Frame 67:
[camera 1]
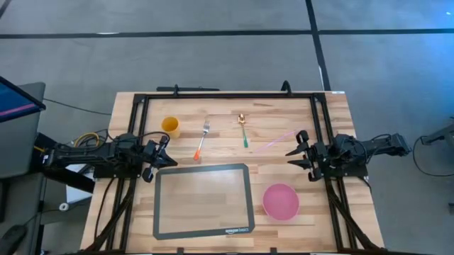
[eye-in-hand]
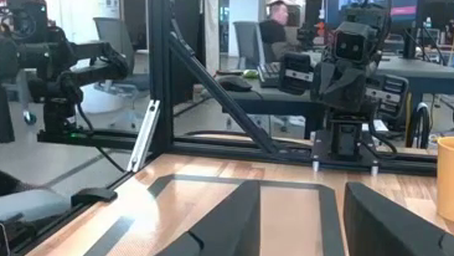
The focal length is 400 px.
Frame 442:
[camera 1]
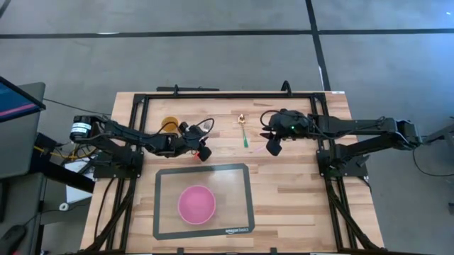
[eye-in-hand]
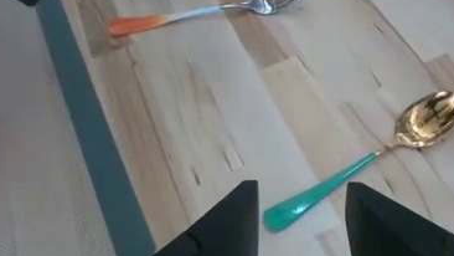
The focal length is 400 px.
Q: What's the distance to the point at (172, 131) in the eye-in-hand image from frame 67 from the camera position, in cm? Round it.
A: ~82 centimeters
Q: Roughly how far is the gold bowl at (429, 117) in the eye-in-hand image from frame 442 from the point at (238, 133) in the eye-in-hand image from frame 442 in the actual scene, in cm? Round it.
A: ~14 centimeters
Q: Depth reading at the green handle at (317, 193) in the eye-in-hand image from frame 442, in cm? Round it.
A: ~28 centimeters
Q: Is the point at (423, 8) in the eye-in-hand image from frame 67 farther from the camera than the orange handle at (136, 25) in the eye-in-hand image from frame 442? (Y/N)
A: Y
